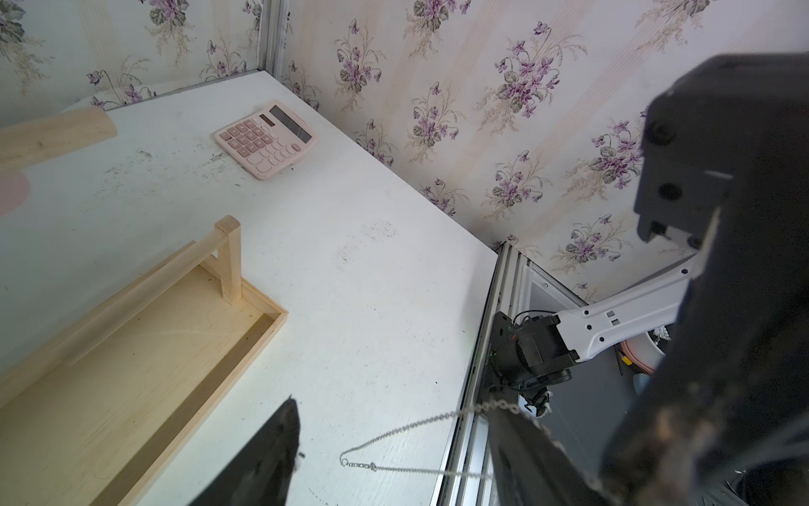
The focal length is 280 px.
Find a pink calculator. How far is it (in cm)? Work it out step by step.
Position in the image: (271, 138)
Opposite edges: (235, 158), (301, 120)
Apparent size = sqrt((301 - 235)**2 + (158 - 120)**2) = 76 px
Physical size ~ 14.8 cm
Depth = focal length * physical size / apparent size = 280 * 14.8 / 76 = 54.5 cm
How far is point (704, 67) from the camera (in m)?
0.081
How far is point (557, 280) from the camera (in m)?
0.743
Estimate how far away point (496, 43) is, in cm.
52.1
